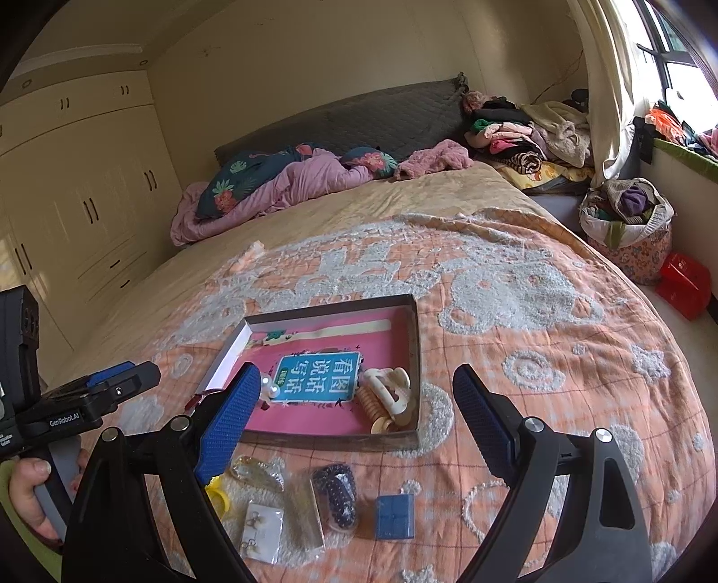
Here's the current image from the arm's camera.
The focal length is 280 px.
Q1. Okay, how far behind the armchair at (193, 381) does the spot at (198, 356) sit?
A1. Can't see any armchair

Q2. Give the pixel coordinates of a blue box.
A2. (394, 515)

